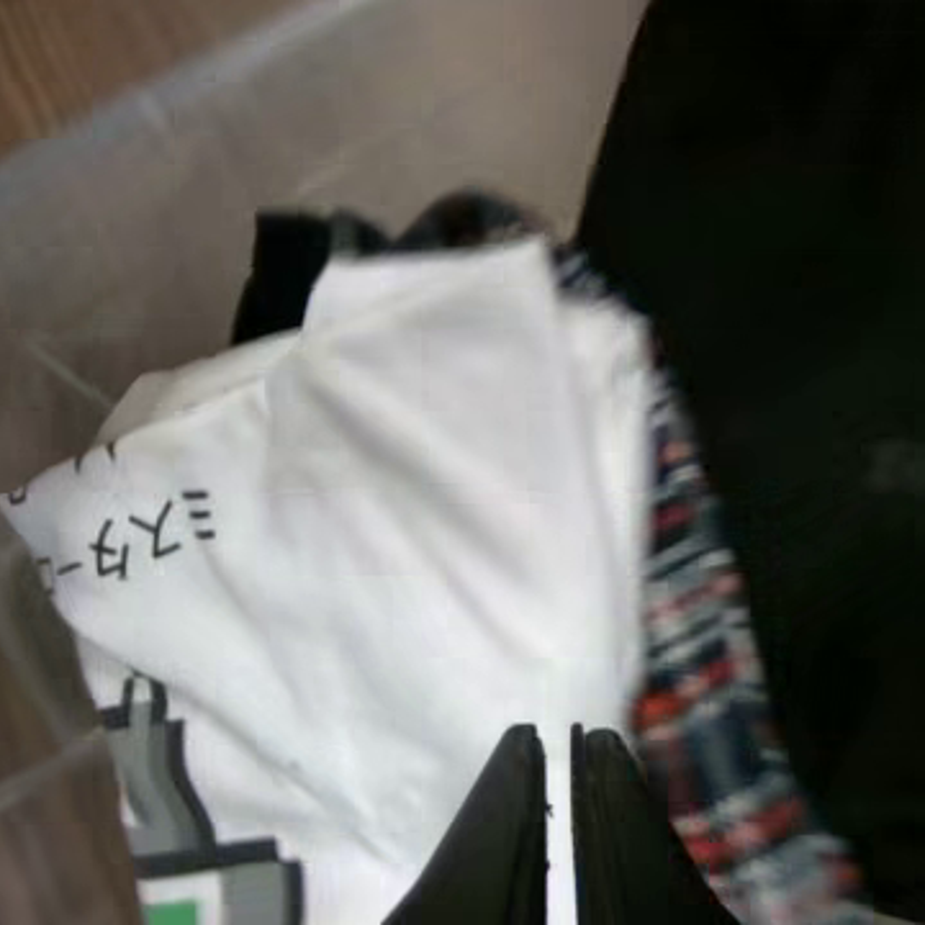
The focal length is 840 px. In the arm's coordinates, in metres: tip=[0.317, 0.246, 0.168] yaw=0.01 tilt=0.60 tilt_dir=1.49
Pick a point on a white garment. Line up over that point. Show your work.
White garment: at (407, 489)
Spot straight below the gripper: (545, 662)
Offset right in the picture ≈ -0.032 m
Offset up in the picture ≈ 0.040 m
Picture right, in the arm's axes = (cos(yaw), sin(yaw)) = (cos(0.01), sin(0.01)) = (1.000, 0.010)
Picture up, in the arm's axes = (-sin(yaw), cos(yaw)) = (-0.010, 1.000)
Move = offset right × picture right + offset up × picture up = -0.032 × (1.000, 0.010) + 0.040 × (-0.010, 1.000) = (-0.032, 0.040) m
New position = tip + move = (0.317, 0.246) + (-0.032, 0.040) = (0.285, 0.286) m
Distance to move = √((-0.032)² + 0.040²) = 0.051 m
Lined up before moving (within 0.02 m)? 0.051 ≥ 0.02, so no
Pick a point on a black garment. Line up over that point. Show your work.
Black garment: at (923, 386)
Spot straight below the gripper: (545, 662)
Offset right in the picture ≈ 0.098 m
Offset up in the picture ≈ 0.076 m
Picture right, in the arm's axes = (cos(yaw), sin(yaw)) = (cos(0.01), sin(0.01)) = (1.000, 0.010)
Picture up, in the arm's axes = (-sin(yaw), cos(yaw)) = (-0.010, 1.000)
Move = offset right × picture right + offset up × picture up = 0.098 × (1.000, 0.010) + 0.076 × (-0.010, 1.000) = (0.097, 0.077) m
New position = tip + move = (0.317, 0.246) + (0.097, 0.077) = (0.414, 0.323) m
Distance to move = √(0.097² + 0.077²) = 0.124 m
Lined up before moving (within 0.02 m)? 0.124 ≥ 0.02, so no
